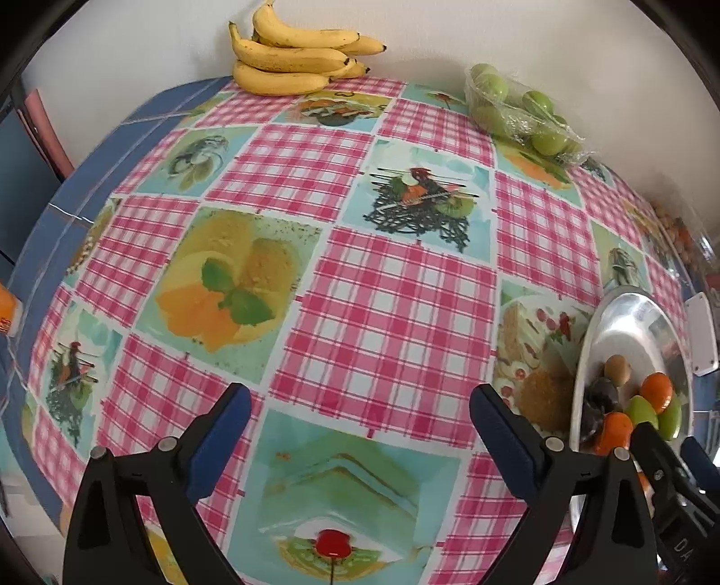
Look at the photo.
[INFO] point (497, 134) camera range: 25.4 cm
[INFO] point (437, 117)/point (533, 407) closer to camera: point (533, 407)
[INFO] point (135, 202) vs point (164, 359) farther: point (135, 202)
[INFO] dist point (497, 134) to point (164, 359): 39.7 cm
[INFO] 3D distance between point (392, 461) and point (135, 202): 32.8 cm
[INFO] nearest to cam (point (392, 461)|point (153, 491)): point (153, 491)
